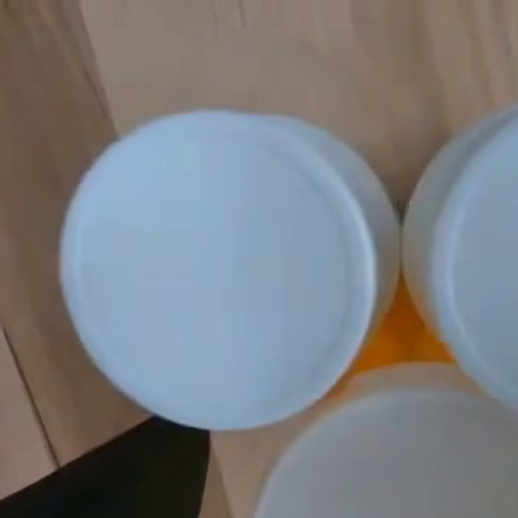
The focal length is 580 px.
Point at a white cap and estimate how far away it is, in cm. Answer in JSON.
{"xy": [223, 276], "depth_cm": 6.2}
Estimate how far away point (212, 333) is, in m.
0.063
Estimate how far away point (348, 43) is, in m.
0.122
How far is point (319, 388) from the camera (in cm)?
6.4
